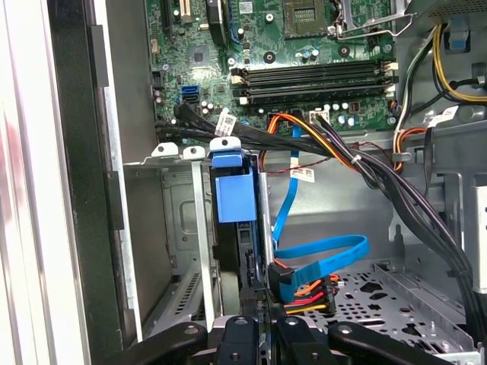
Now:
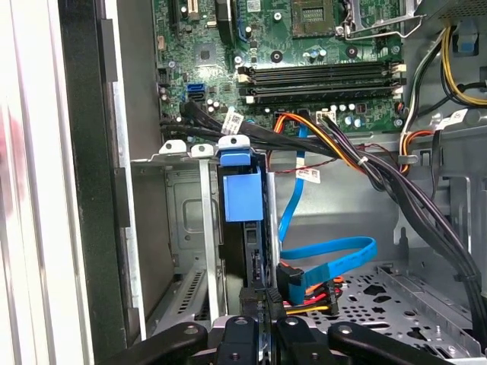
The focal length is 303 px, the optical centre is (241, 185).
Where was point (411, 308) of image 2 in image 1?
[406, 304]
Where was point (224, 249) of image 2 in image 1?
[217, 249]
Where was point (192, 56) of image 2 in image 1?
[185, 59]
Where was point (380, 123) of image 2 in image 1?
[374, 121]
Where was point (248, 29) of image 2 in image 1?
[240, 30]
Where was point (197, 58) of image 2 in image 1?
[191, 61]
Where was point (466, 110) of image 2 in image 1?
[456, 107]
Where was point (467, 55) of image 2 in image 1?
[459, 52]
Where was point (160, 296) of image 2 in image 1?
[158, 297]
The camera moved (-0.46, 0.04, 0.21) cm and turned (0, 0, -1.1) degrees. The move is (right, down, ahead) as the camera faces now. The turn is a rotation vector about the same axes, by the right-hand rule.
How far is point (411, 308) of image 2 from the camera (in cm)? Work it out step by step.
Match in image 1: (406, 304)
Lens distortion: small
With the camera's turn undone = (406, 304) rotated by (0, 0, 1.1) degrees = (404, 307)
Parallax in x = 404 − 411 = -7 px, too small to triangulate
Depth by eye ≈ 24.2 cm
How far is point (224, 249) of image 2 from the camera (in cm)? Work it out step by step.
Match in image 1: (217, 249)
Lens distortion: small
With the camera's turn undone = (217, 249) rotated by (0, 0, 1.1) degrees = (216, 249)
Parallax in x = 216 − 224 = -8 px, too small to triangulate
Depth by eye ≈ 17.6 cm
